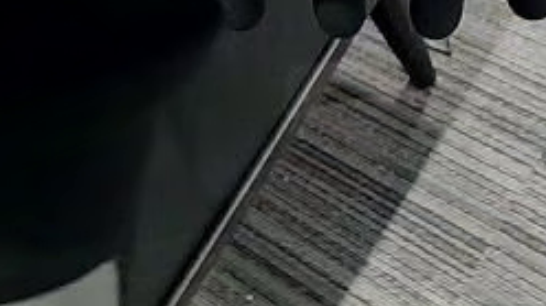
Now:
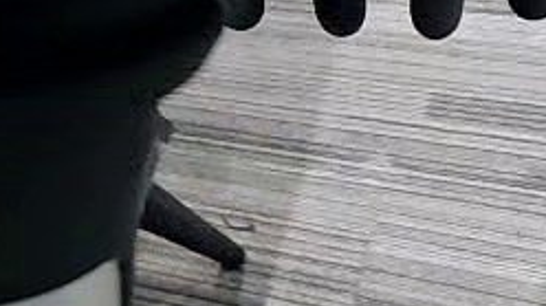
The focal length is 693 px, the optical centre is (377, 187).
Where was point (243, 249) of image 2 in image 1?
[435, 72]
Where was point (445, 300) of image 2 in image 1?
out of view
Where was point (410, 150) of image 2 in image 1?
out of view
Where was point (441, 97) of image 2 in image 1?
out of view
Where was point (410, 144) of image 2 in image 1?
out of view
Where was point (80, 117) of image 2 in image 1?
on the gripper
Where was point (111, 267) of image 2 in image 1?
on the gripper
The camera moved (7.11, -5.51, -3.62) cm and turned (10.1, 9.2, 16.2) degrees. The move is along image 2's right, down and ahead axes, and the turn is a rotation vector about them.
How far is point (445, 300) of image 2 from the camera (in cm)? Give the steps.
In image 1: out of view, so can't triangulate
Depth ≈ 64.6 cm
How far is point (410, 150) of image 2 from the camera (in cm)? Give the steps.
In image 1: out of view, so can't triangulate
Depth ≈ 70.9 cm
